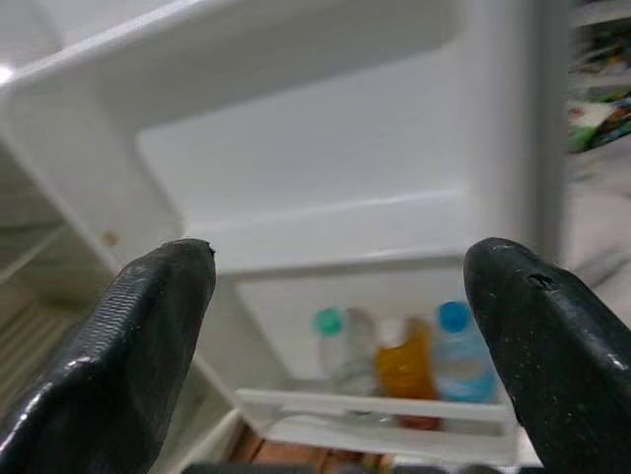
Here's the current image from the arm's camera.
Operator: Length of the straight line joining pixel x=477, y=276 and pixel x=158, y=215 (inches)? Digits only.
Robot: 15.0
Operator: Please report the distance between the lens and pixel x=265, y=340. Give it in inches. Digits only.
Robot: 21.2
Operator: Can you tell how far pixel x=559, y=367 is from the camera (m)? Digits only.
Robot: 0.068
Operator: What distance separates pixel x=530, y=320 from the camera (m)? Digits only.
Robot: 0.076
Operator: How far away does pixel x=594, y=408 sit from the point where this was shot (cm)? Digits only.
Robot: 6.1
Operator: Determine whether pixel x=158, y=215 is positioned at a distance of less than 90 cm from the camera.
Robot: Yes.
